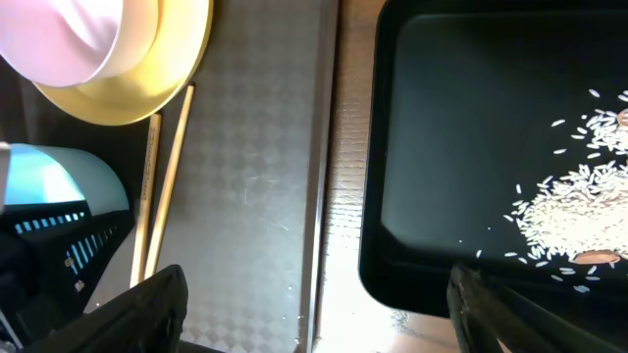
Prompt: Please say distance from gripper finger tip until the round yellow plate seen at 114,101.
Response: Approximately 9.5 in.

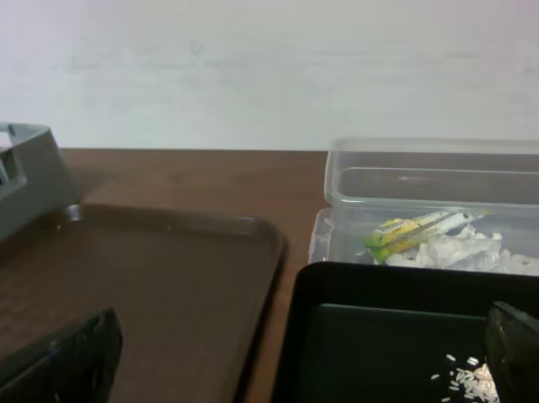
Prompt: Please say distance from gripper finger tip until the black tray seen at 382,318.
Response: Approximately 9.2 in.

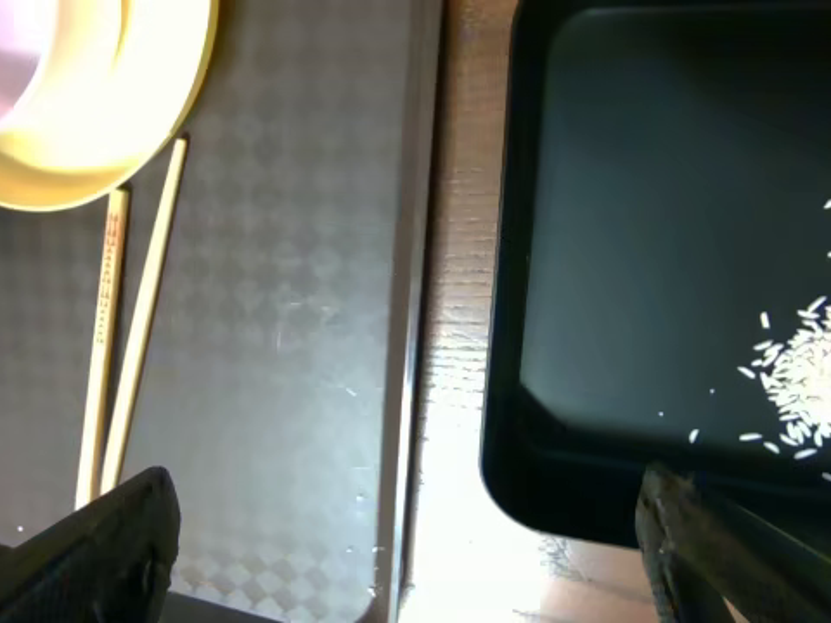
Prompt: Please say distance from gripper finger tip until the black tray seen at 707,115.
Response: Approximately 6.7 in.

